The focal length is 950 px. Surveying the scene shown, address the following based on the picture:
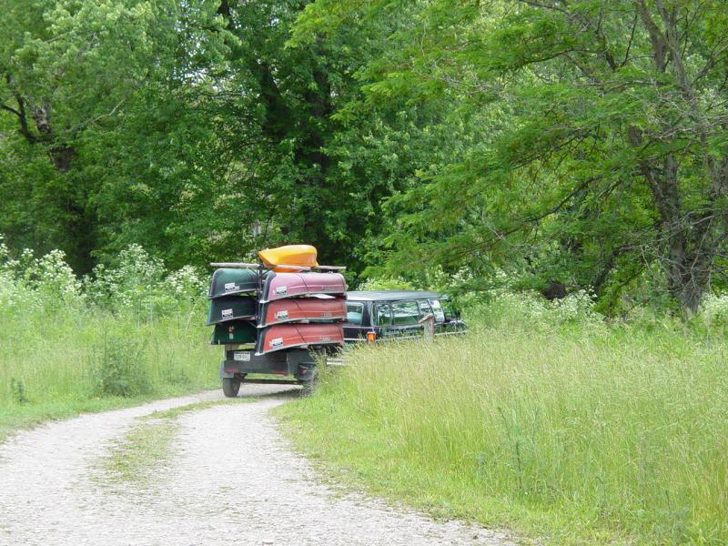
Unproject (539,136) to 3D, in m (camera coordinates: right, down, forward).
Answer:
(3.04, -2.37, 16.39)

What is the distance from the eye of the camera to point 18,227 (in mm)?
42906

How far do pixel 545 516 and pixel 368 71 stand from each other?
39.6 ft

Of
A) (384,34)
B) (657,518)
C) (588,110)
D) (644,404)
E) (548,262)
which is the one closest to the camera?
(657,518)

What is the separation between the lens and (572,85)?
15594 mm

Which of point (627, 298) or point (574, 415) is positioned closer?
point (574, 415)

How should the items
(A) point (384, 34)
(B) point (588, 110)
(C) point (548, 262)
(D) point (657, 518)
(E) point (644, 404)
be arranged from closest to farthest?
(D) point (657, 518) < (E) point (644, 404) < (B) point (588, 110) < (C) point (548, 262) < (A) point (384, 34)

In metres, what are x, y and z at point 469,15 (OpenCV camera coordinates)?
(1.87, -4.59, 16.81)

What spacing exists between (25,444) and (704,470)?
25.1 feet

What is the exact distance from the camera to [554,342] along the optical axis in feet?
37.1

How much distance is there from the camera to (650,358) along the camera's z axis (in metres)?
8.83

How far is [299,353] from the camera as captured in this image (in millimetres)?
18062

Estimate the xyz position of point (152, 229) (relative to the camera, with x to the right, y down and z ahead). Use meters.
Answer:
(-7.21, -1.47, 32.25)

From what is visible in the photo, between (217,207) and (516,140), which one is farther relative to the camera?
(217,207)

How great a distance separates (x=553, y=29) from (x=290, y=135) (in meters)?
16.4

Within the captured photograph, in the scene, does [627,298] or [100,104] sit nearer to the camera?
[627,298]

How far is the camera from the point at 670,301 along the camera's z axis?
50.9ft

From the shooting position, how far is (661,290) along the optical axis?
15836 millimetres

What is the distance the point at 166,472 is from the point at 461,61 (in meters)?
10.1

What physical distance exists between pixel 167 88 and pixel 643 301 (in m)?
19.3

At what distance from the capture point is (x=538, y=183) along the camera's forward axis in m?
20.3

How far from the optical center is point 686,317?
44.0 feet

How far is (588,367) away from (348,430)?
3560 millimetres
